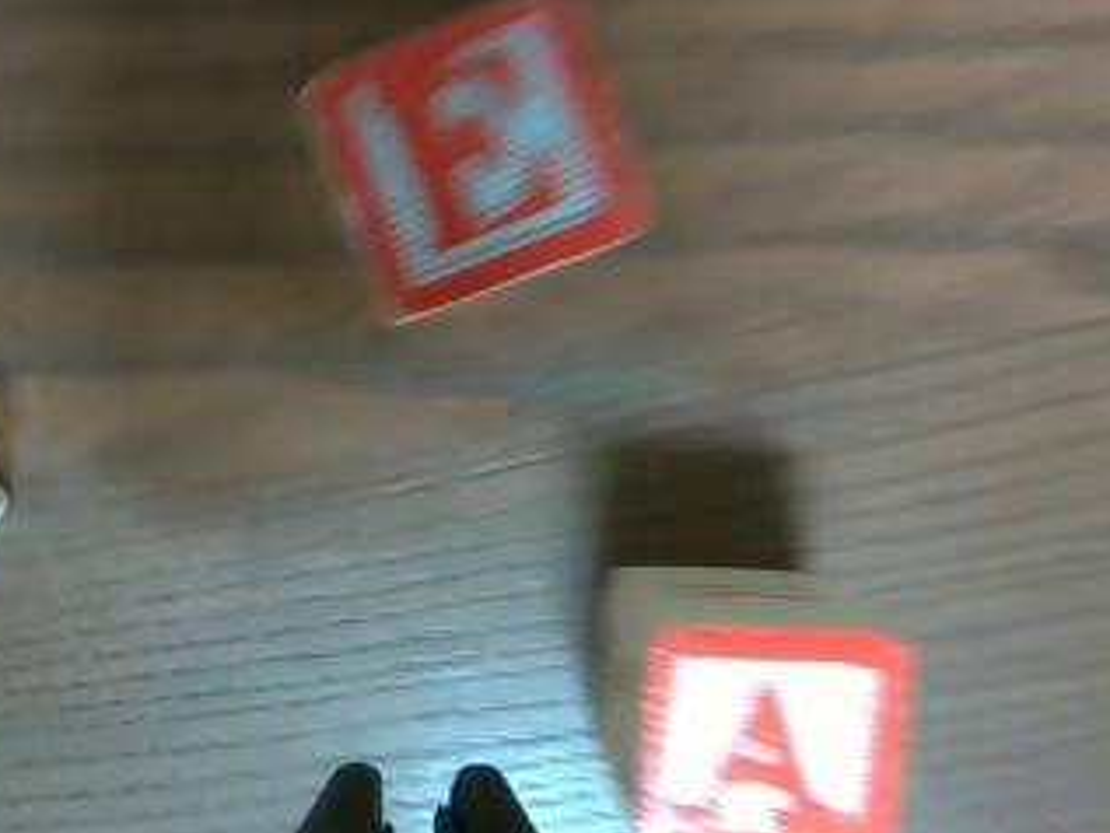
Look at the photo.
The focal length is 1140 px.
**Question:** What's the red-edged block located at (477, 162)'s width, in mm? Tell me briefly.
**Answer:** The red-edged block located at (477, 162) measures 32 mm across.

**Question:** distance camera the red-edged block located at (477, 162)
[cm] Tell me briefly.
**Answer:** In this image, the depth of the red-edged block located at (477, 162) is roughly 12.6 cm.

